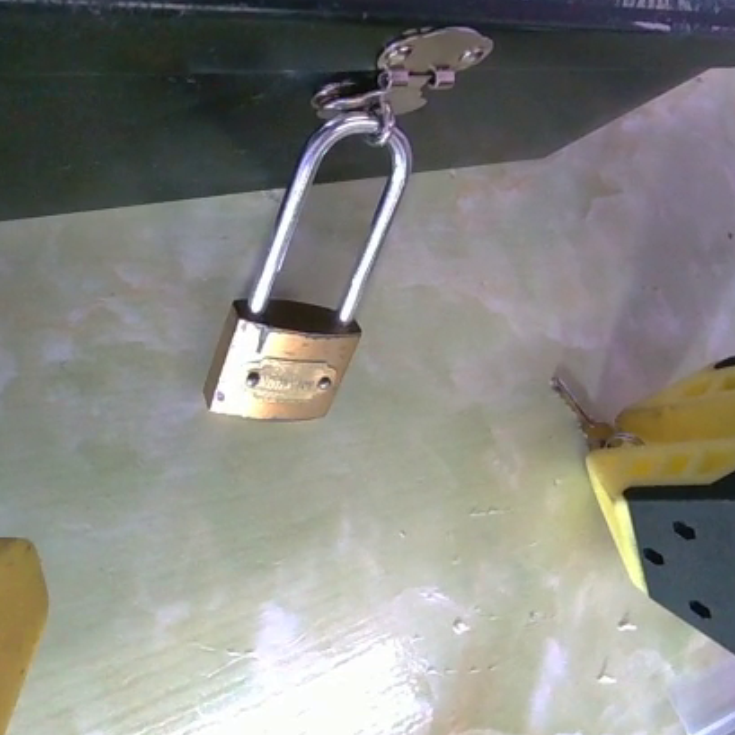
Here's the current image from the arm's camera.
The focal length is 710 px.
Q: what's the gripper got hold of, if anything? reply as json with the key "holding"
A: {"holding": "key"}
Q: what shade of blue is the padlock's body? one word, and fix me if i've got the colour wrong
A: gold
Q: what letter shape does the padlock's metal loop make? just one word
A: u
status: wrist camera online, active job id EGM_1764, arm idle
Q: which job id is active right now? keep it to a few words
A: job id EGM_1764
Q: How far is the hasp at x=430, y=58 from my fingertips in millimetres? A rough figure will do.
A: 77 mm from the fingertips.
